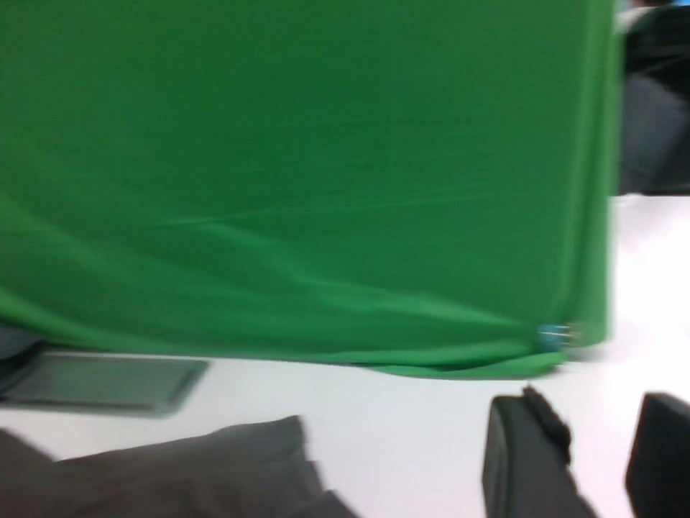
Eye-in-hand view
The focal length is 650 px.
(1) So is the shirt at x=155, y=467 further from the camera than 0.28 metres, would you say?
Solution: yes
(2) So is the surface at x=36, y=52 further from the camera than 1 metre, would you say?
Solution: no
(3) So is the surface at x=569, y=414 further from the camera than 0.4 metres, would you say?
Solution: yes
